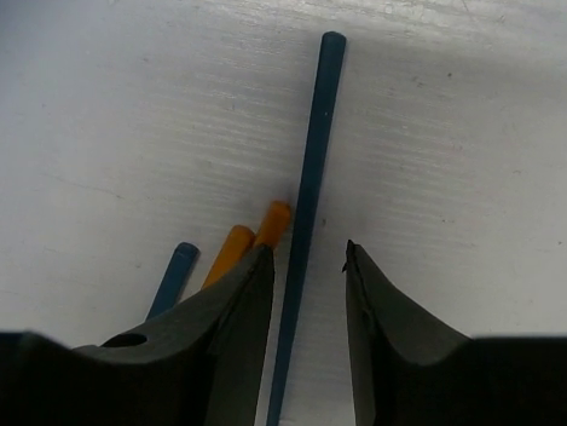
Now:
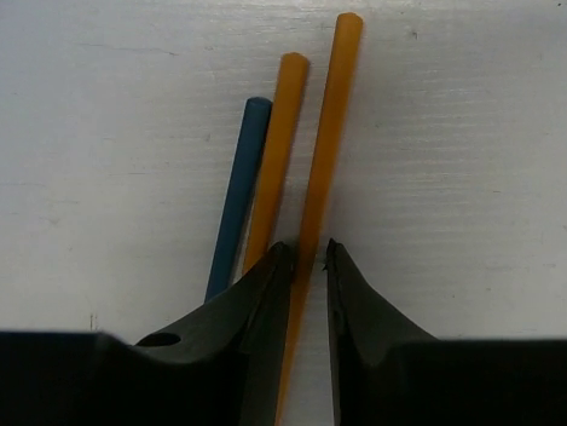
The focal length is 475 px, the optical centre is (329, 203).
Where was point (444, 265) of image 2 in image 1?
[326, 393]
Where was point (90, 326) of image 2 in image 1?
hidden
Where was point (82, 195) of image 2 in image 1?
[24, 287]
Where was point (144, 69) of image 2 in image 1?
[94, 202]
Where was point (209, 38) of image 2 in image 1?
[154, 189]
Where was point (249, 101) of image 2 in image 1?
[180, 244]
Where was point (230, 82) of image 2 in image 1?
[166, 226]
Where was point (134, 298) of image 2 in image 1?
hidden
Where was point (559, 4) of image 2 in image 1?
[444, 217]
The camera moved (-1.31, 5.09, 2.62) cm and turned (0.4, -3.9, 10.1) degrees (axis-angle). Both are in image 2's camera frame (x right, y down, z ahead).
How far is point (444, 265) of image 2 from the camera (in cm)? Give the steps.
Same point in image 1: (326, 393)
Lens distortion: small
With the camera's turn undone = (326, 393) rotated by (-0.4, 3.9, -10.1) degrees = (392, 392)
Parallax in y = 392 − 265 = 127 px
Pixels from centre = 392 − 203 = 189 px
Depth = (focal length × move down − pixels from centre × move ahead) ÷ parallax = (475 × 5.09 − 189 × 2.62) ÷ 127 = (2417.75 − 495.18) ÷ 127 = 1922.57 ÷ 127 = 15.1 cm
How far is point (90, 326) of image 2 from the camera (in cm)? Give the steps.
Same point in image 1: hidden, so can't triangulate
Depth ≈ 16.2 cm
